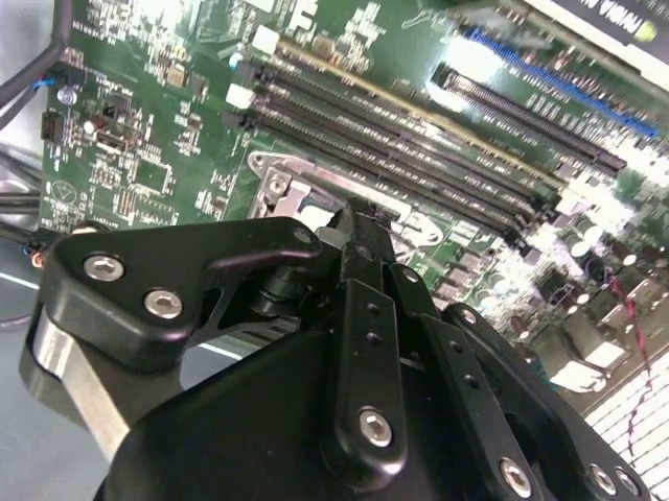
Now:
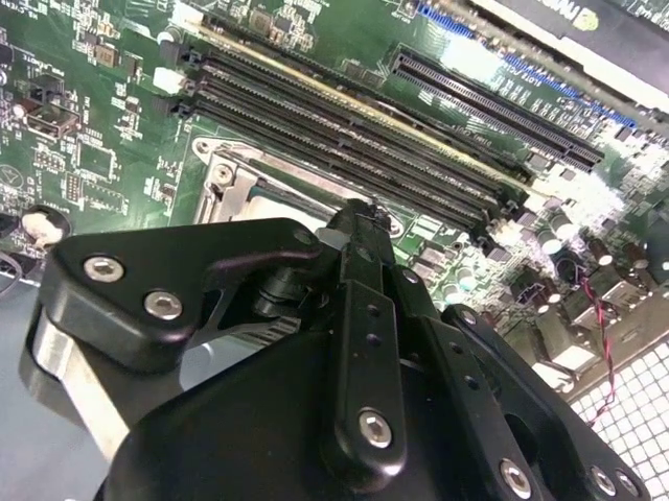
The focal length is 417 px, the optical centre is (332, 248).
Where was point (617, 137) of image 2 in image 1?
[636, 146]
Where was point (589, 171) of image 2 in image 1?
[614, 176]
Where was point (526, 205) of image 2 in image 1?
[558, 208]
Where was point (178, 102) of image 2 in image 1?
[245, 117]
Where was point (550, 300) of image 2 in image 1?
[578, 300]
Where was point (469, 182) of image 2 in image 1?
[505, 189]
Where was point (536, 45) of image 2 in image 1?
[603, 52]
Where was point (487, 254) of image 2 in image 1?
[524, 256]
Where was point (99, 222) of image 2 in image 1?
hidden
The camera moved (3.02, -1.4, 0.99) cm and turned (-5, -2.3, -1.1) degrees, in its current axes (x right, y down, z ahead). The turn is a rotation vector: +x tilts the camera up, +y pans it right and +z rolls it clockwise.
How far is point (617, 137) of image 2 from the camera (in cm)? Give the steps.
In image 1: (636, 146)
Lens distortion: small
With the camera's turn undone = (636, 146) rotated by (5, 2.3, 1.1) degrees = (673, 109)
Disparity in x = 673 − 617 = 56 px
Pixels from centre = 673 − 332 = 341 px
Depth = (focal length × move right − pixels from centre × move ahead) / disparity = (417 × 3.02 − 341 × 0.99) / 56 = (1259.34 − 337.59) / 56 = 921.75 / 56 = 16.5 cm
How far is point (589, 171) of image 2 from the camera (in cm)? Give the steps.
In image 1: (614, 176)
Lens distortion: small
With the camera's turn undone = (614, 176) rotated by (5, 2.3, 1.1) degrees = (647, 141)
Disparity in x = 647 − 589 = 58 px
Pixels from centre = 647 − 332 = 315 px
Depth = (focal length × move right − pixels from centre × move ahead) / disparity = (417 × 3.02 − 315 × 0.99) / 58 = (1259.34 − 311.85) / 58 = 947.49 / 58 = 16.3 cm
